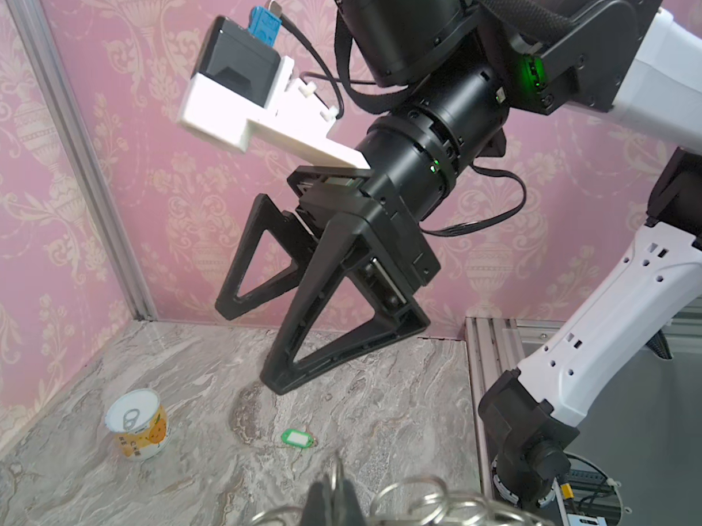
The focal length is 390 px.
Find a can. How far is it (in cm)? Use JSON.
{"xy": [136, 422], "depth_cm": 55.0}
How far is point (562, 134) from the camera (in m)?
0.57
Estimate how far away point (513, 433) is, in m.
0.40
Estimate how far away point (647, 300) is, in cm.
34.9
